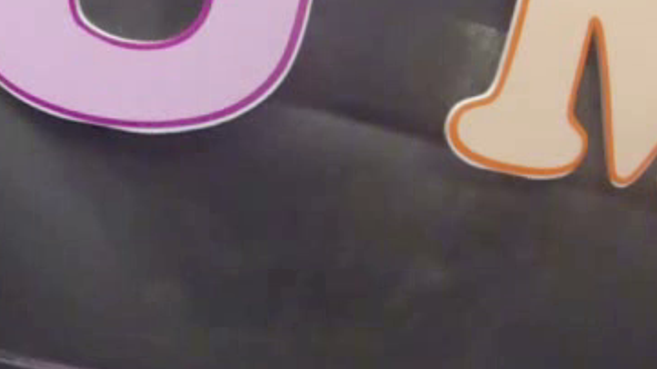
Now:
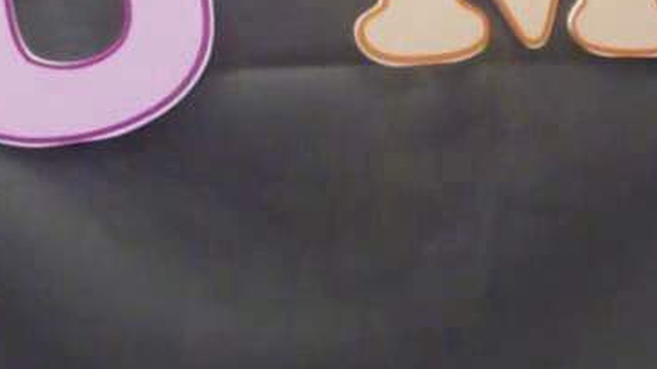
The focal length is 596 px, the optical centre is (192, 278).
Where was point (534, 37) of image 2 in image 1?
[623, 175]
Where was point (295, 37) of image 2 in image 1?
[381, 94]
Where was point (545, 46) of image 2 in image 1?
[628, 187]
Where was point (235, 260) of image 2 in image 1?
[222, 298]
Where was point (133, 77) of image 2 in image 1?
[187, 77]
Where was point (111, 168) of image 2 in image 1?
[128, 164]
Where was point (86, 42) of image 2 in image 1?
[148, 22]
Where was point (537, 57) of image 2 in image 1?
[615, 194]
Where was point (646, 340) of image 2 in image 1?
out of view
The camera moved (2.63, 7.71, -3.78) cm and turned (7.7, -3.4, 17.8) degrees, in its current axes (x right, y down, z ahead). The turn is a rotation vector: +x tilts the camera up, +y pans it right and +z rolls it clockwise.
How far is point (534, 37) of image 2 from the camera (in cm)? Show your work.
In image 1: (623, 175)
Lens distortion: too large to triangulate
Estimated depth ≈ 37.5 cm
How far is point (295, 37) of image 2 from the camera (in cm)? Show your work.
In image 1: (381, 94)
Lens distortion: too large to triangulate
Estimated depth ≈ 39.8 cm
